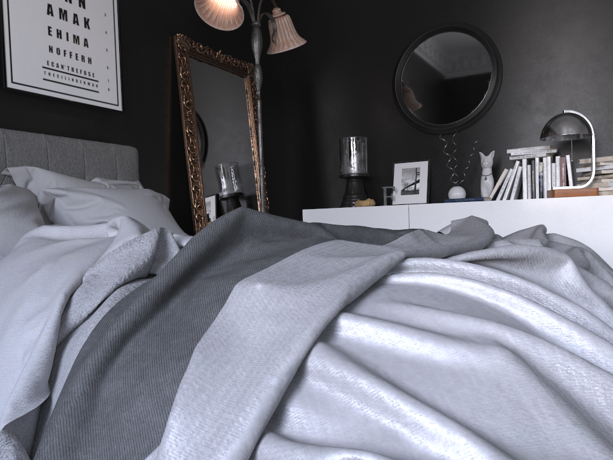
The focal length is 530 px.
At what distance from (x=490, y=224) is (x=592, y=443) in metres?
3.26

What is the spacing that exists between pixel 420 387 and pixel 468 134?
13.3 ft

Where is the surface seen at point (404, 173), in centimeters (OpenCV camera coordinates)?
(86, -59, 466)

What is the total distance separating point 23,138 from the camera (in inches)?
107

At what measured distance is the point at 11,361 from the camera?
105 centimetres

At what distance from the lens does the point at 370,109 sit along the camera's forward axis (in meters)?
4.83

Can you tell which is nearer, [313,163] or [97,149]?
[97,149]

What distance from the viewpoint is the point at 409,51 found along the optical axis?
180 inches

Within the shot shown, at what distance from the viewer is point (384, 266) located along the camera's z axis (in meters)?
0.97

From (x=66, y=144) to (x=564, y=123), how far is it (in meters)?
3.06

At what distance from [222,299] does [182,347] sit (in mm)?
111

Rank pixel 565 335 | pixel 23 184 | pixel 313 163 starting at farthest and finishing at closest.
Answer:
pixel 313 163 → pixel 23 184 → pixel 565 335

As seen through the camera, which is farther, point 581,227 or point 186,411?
point 581,227

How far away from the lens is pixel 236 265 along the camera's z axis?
1092 mm

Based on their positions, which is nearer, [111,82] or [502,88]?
[111,82]

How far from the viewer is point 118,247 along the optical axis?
4.32 ft

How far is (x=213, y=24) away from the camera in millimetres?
3437

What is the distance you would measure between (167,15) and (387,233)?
3.11 meters

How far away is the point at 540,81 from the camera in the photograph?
13.6 feet

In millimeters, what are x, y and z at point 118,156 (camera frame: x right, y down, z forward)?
(-1149, -512, 3239)

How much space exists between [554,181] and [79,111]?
10.6 ft

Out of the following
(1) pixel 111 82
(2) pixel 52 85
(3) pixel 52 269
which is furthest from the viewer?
(1) pixel 111 82

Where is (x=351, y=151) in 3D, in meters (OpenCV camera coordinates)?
(0.39, -0.78, 4.62)
